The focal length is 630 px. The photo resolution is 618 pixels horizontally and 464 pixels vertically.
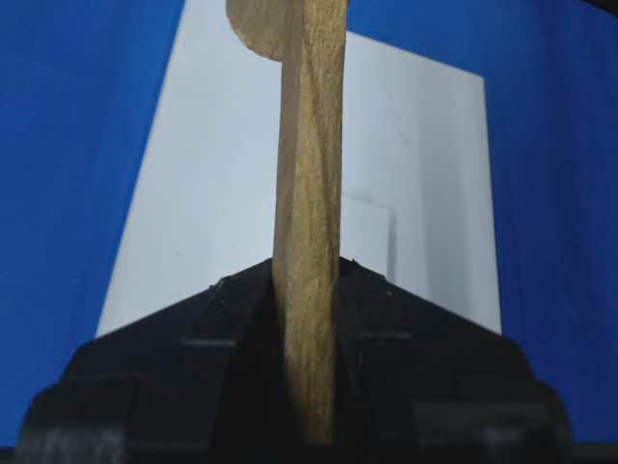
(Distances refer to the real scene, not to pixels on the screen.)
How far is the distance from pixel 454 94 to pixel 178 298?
9.94 inches

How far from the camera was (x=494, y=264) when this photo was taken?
1.275 feet

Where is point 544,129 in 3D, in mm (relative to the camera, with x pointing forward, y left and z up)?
(467, -178, 83)

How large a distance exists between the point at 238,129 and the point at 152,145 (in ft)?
0.169

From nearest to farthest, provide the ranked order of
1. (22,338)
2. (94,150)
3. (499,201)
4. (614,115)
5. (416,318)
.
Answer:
1. (416,318)
2. (22,338)
3. (94,150)
4. (499,201)
5. (614,115)

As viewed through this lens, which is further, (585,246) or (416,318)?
(585,246)

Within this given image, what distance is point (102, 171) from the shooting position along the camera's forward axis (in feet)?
1.094

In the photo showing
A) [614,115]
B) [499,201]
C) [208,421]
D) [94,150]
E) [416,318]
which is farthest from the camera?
[614,115]

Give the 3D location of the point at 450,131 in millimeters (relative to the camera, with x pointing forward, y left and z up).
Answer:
(426, -99, 74)

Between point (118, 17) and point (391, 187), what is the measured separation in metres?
0.196

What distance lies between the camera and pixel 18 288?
0.294 meters

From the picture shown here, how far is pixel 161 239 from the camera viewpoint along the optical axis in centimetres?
32.1

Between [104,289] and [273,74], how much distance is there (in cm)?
17.4

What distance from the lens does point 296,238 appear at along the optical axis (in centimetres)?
12.3

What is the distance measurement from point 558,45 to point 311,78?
1.501 feet

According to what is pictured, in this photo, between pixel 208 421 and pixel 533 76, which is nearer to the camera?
pixel 208 421

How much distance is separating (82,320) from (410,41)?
307 mm

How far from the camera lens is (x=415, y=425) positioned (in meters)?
0.069

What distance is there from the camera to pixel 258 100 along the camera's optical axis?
1.251 ft

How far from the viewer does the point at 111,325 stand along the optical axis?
0.967 feet

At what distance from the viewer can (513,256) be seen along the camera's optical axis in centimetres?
40.2

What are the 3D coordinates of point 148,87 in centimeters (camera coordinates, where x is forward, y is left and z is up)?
(36.7, 9.2, 9.0)

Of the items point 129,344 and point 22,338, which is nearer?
point 129,344
